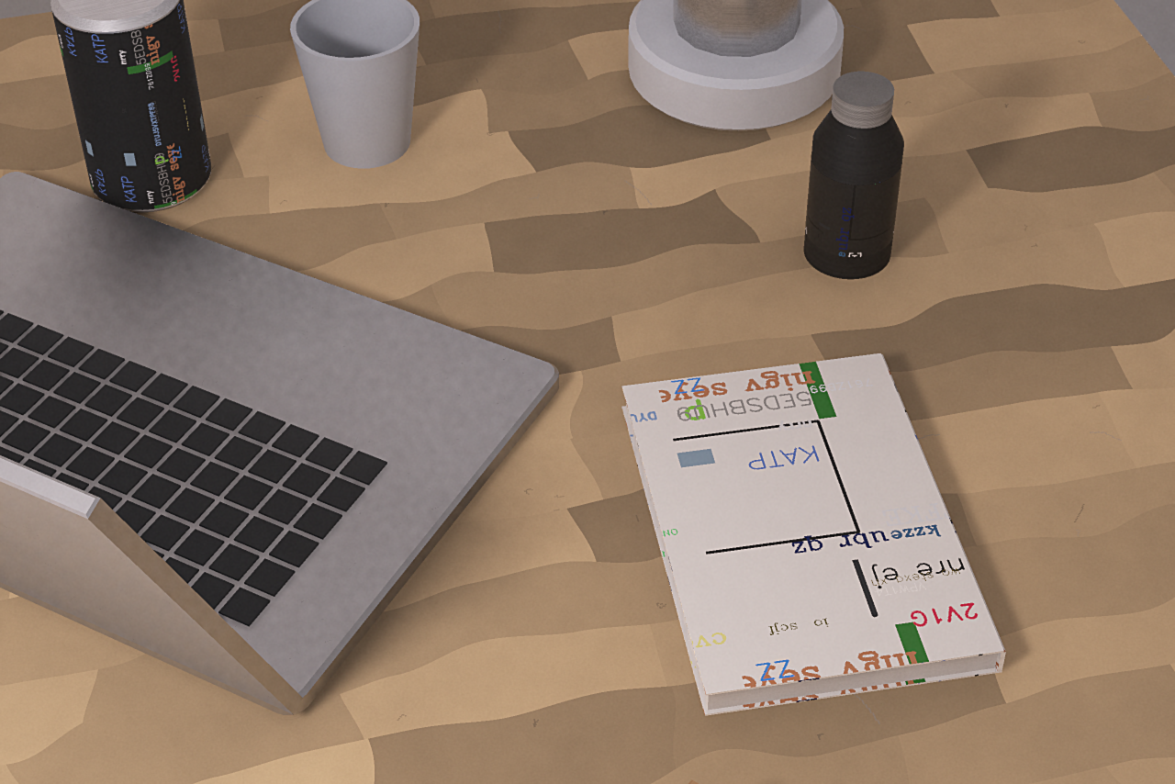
In this picture, how far from the camera is the spot at column 502, row 620? (Unit: centimetres)
Answer:
~89.6 cm.
Which is the closer of the two, the book at column 805, row 535 or the can at column 135, row 100?
Answer:
The book.
Estimate depth: the bottle at column 854, row 180. (Unit: centimetres)
Answer:
~101.6 cm.
Taking 300 cm as the threshold, is the cup at column 361, row 87 beyond it from the camera?
Answer:
No.
Would the spot at column 109, row 574 be more than 40 cm from the camera in this shot?
Answer:
Yes.
